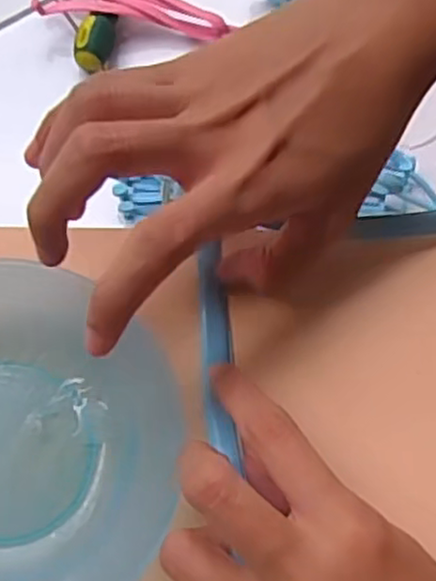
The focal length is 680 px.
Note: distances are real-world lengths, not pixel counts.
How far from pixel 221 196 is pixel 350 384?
0.099 metres

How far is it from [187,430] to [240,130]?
107 mm

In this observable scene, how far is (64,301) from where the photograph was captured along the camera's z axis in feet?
0.810

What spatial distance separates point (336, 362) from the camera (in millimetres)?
267

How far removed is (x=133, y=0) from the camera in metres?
0.577

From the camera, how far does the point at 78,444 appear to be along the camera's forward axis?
24.4 cm

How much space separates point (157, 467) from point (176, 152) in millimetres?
111

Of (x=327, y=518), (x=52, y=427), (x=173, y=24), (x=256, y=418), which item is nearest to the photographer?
(x=327, y=518)

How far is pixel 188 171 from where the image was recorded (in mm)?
220

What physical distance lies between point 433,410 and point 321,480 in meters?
0.078

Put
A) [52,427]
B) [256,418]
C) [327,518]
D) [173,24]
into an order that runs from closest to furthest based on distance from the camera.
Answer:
[327,518], [256,418], [52,427], [173,24]

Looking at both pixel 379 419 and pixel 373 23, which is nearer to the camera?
pixel 373 23

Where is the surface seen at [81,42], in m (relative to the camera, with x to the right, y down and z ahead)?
(-0.110, -0.195, 0.564)

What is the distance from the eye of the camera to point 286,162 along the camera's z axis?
0.223 meters

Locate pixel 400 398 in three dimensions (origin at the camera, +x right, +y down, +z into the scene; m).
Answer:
(0.071, 0.042, 0.265)

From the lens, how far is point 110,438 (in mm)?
246

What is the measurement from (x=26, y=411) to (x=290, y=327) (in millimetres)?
106

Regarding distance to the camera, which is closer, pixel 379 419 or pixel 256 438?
pixel 256 438

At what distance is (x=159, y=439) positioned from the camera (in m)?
0.247

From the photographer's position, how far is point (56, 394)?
0.249 m

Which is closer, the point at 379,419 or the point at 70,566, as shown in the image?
the point at 70,566

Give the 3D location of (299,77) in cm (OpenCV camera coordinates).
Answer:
(2.5, -6.6, 22.7)
